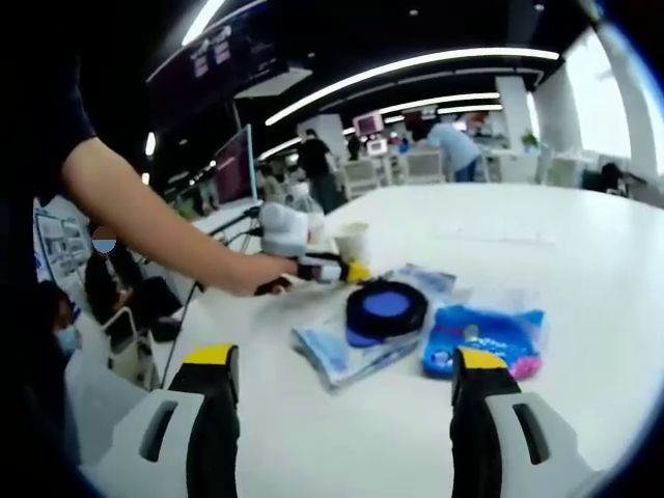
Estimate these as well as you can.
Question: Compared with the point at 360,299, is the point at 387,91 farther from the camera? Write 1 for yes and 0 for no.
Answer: 1

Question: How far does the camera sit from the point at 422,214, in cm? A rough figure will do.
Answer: I'd say 62 centimetres.

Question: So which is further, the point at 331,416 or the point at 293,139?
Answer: The point at 293,139 is the farther one.

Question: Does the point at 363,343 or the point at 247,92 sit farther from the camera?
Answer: My answer is the point at 247,92.

